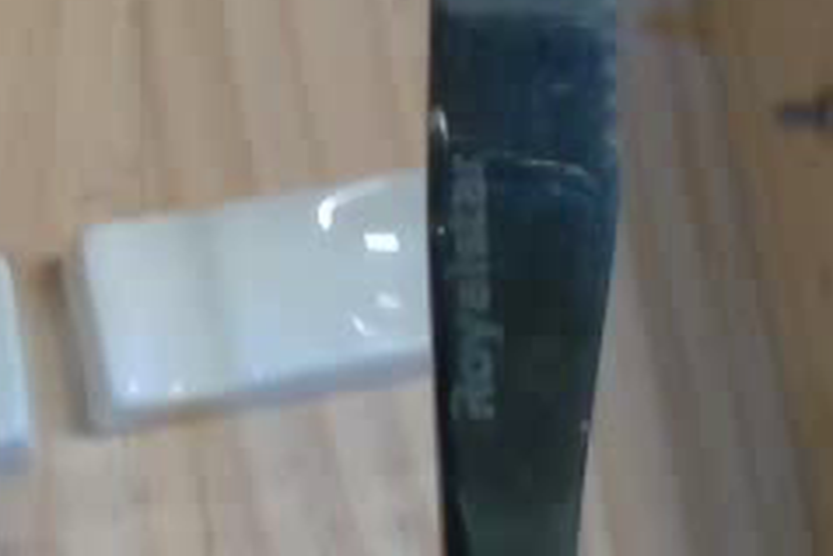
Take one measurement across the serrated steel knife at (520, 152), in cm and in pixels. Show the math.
Physical size ≈ 1.4 cm
Endpoints: (428, 152), (614, 152)
Size in pixels = 614 − 428 = 186 px
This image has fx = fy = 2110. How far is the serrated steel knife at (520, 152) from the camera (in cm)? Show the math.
Distance = focal length × physical size / size in pixels = 2110 × 1.4 / 186 = 15.9 cm
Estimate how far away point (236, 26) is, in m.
0.372
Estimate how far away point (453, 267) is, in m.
0.163
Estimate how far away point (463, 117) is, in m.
0.159
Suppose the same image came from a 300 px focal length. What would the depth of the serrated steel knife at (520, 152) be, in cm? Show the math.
Distance = focal length × physical size / size in pixels = 300 × 1.4 / 186 = 2.3 cm
